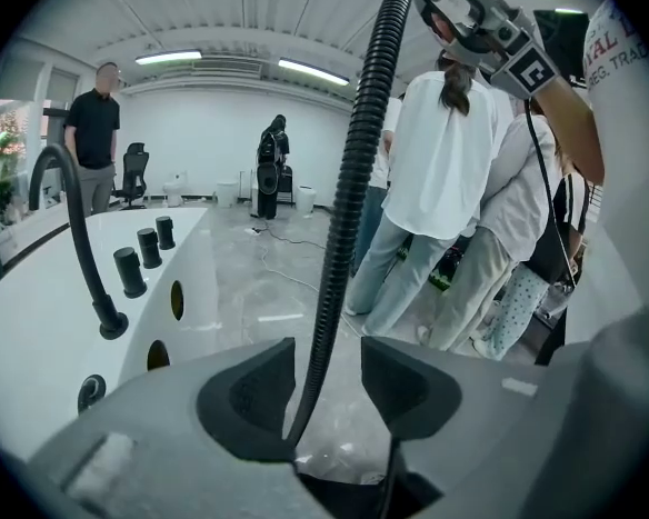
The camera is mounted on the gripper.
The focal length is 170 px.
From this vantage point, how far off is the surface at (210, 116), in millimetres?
2310 millimetres

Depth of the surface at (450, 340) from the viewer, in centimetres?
75.1 centimetres

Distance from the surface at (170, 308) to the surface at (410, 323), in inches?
51.5 inches

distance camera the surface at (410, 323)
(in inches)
43.0 inches

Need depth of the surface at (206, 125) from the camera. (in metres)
2.371 metres

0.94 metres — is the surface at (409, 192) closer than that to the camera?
Yes

